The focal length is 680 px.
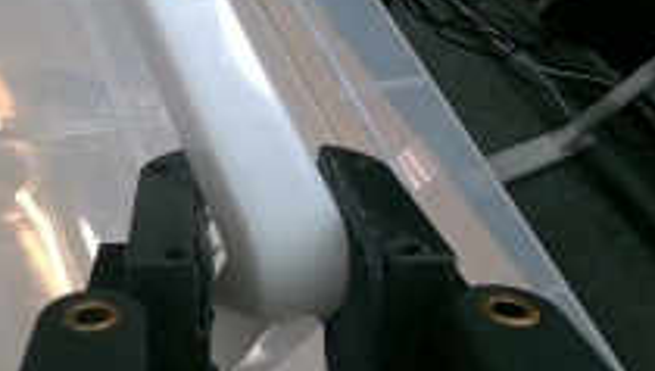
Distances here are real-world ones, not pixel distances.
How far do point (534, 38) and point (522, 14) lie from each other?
9.6 cm

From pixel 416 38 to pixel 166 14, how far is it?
1.669m

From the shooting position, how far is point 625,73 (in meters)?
2.010

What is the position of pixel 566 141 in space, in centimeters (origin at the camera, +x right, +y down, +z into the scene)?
(53.5, -10.3, 167.8)

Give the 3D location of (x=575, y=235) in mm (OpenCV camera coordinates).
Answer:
(529, 106, 1611)

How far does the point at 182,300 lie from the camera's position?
77mm

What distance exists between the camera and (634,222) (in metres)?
1.740

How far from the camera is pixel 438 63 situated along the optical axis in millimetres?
1711

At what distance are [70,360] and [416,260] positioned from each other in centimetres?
3.9

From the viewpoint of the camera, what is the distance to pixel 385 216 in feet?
0.290

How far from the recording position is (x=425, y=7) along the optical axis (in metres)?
1.820

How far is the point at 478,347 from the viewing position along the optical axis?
0.226 feet

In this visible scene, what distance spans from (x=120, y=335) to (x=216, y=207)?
3.2cm

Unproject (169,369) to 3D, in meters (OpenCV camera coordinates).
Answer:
(-0.018, 0.021, 0.077)

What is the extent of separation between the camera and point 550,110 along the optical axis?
182.8cm

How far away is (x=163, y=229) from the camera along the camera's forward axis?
8.3 centimetres

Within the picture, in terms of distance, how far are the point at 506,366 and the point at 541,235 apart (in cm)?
155.0
